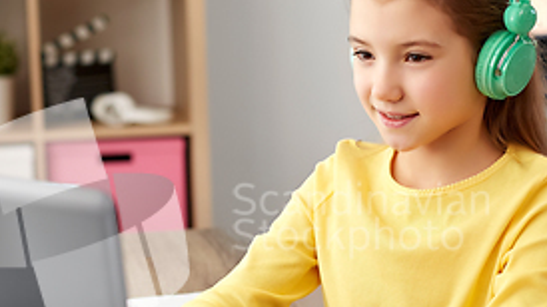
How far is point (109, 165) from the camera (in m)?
2.64
